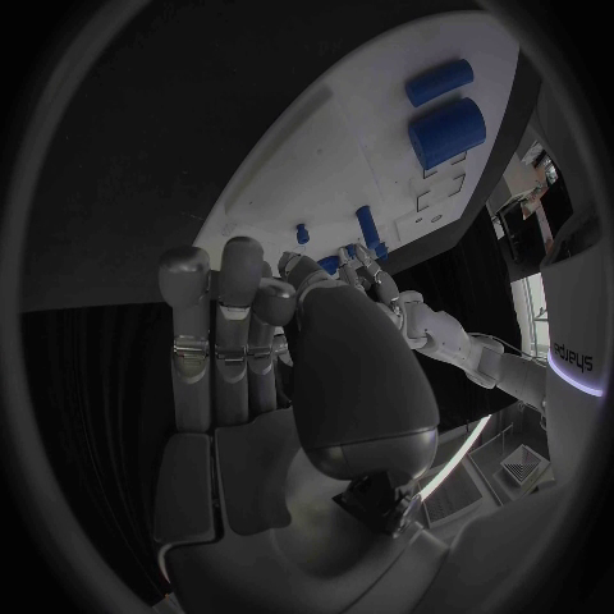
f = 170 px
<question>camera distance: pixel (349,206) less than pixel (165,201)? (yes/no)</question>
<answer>No</answer>
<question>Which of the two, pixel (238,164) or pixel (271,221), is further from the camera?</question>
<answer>pixel (271,221)</answer>
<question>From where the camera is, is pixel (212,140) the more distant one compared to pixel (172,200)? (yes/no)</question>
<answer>No</answer>
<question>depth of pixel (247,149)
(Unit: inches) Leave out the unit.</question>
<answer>3.9</answer>
